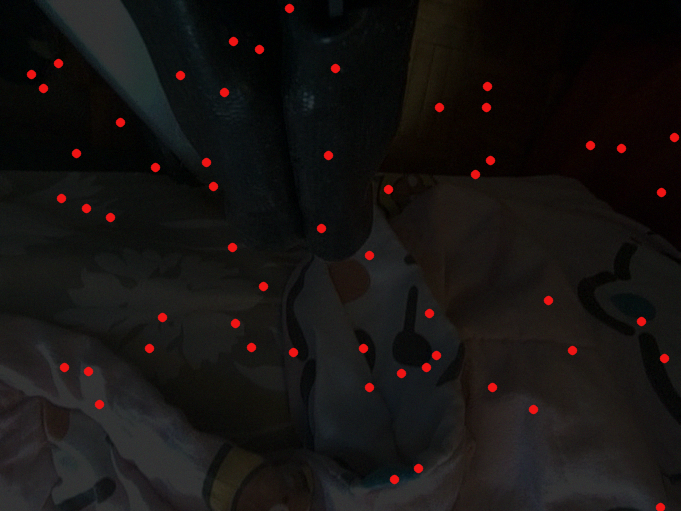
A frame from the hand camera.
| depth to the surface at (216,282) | 25.1 cm |
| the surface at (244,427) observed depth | 23.3 cm |
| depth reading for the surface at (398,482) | 14.7 cm |
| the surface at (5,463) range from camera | 21.4 cm |
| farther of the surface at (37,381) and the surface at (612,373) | The surface at (612,373) |
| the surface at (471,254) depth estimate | 26.3 cm |
